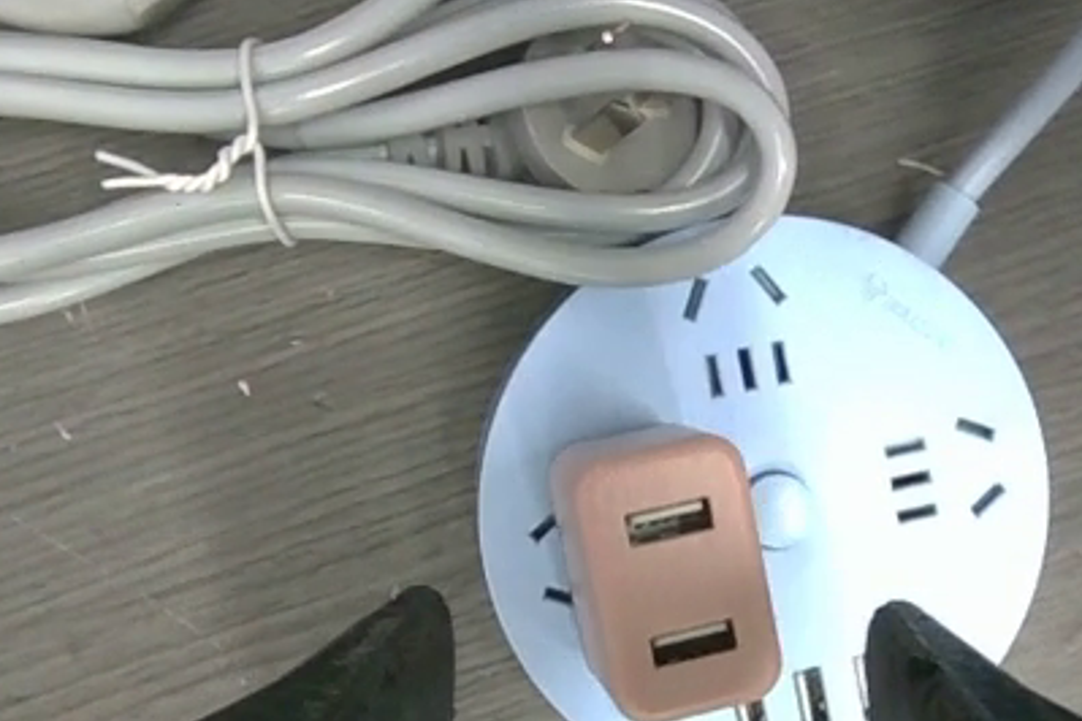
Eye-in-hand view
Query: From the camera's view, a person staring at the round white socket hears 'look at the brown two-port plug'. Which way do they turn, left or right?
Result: left
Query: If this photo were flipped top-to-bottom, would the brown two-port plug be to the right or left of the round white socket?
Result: left
